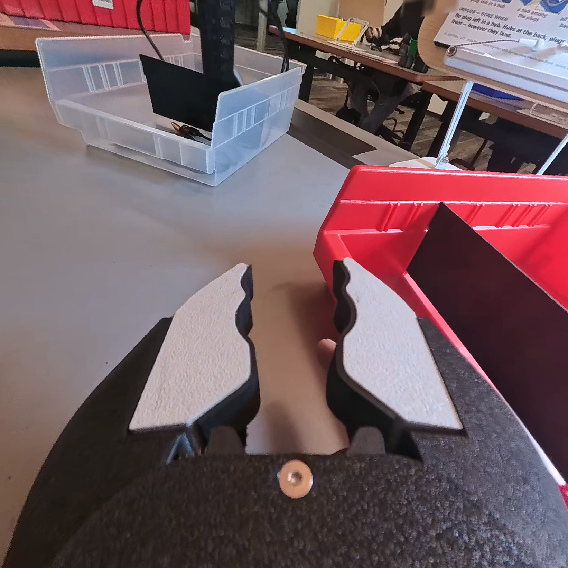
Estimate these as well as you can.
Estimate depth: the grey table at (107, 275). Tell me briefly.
Looks like 22.9 centimetres.
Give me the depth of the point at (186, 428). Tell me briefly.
I'd say 6.3 centimetres.
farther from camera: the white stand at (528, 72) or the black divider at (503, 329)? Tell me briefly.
My answer is the white stand.
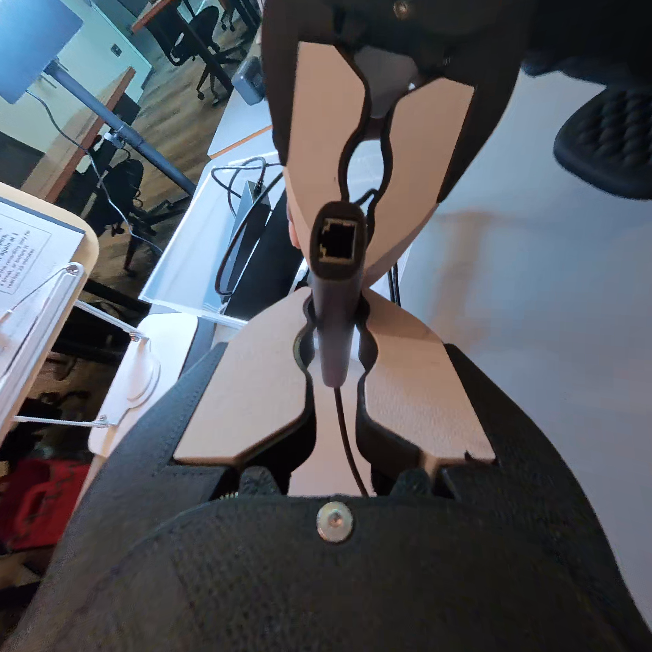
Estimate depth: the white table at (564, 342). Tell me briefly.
Looks like 22.7 centimetres.
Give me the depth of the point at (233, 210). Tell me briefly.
I'd say 44.8 centimetres.
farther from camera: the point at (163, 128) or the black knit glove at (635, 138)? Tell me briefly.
My answer is the point at (163, 128).
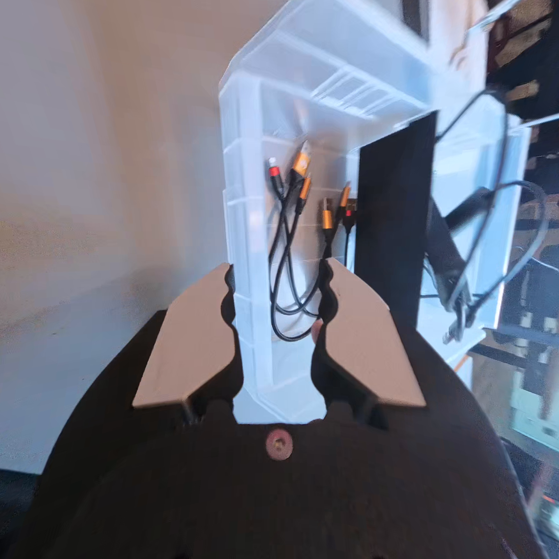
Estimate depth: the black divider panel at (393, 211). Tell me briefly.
Looks like 21.4 centimetres.
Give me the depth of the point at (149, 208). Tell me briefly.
I'd say 15.4 centimetres.
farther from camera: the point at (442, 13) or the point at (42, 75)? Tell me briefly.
My answer is the point at (442, 13).
